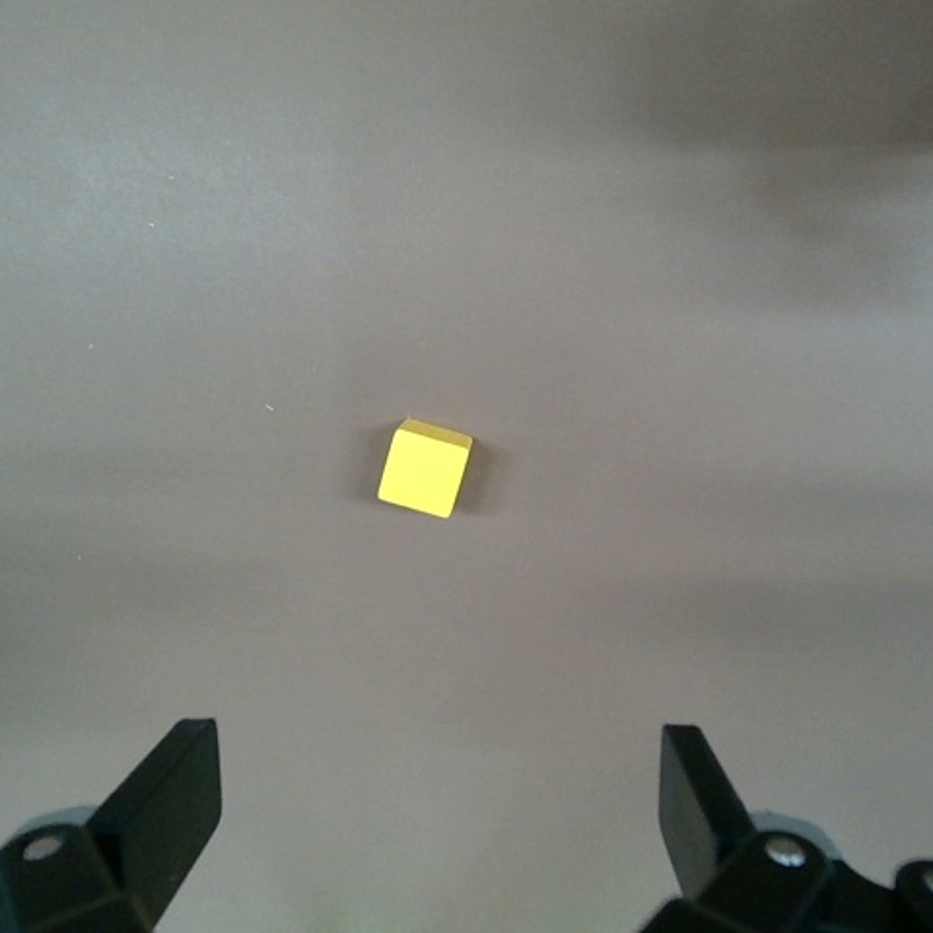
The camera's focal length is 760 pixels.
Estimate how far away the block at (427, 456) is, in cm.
50.7
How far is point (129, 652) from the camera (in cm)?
57.7
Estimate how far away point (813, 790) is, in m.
0.588
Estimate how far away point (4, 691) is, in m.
0.587
